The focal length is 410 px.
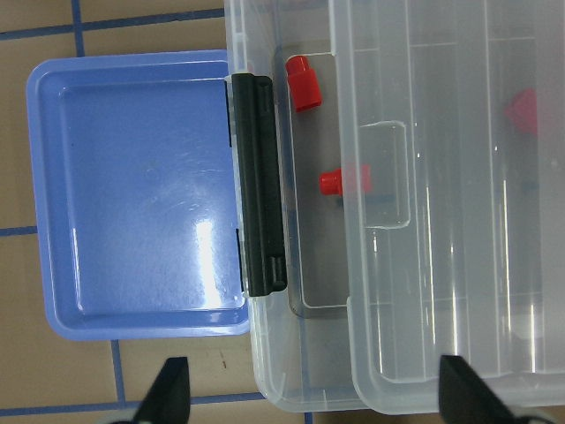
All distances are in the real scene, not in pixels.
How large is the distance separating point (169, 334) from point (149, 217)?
0.145m

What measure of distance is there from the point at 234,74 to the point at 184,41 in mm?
216

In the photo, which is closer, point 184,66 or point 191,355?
point 184,66

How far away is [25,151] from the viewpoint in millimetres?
510

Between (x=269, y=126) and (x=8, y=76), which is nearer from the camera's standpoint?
(x=269, y=126)

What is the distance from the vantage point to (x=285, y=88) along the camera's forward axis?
0.489 meters

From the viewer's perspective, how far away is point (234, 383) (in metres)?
0.520

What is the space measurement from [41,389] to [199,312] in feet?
0.772

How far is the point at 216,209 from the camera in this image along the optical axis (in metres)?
0.505

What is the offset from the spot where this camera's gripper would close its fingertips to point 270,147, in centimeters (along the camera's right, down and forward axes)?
(-2.5, -11.0, 17.2)

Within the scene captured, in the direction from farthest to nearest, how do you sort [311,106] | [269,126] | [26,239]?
[26,239]
[311,106]
[269,126]

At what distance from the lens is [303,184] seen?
498 millimetres

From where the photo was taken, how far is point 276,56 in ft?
1.608

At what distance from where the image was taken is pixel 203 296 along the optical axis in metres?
0.513

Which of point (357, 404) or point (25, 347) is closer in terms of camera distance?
point (357, 404)

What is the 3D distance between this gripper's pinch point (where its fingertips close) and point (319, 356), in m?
0.375

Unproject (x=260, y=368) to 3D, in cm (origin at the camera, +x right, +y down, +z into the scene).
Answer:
(-2.1, 13.1, 34.1)

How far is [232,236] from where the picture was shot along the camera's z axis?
0.507 meters

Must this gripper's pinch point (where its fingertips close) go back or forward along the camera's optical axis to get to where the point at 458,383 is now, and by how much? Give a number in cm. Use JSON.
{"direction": "back", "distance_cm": 3.2}

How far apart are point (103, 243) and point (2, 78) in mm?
242

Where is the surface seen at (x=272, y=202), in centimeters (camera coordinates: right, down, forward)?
(-1.1, -0.7, 33.6)

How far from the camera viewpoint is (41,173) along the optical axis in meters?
0.490

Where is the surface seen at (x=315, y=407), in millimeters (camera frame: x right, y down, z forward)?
(24, 163, 339)

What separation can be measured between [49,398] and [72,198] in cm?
26.5

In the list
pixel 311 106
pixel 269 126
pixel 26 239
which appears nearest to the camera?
pixel 269 126

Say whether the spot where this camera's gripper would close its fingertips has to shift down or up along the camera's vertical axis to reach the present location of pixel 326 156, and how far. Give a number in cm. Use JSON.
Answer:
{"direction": "up", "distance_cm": 12.5}

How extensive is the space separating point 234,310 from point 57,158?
0.287 metres
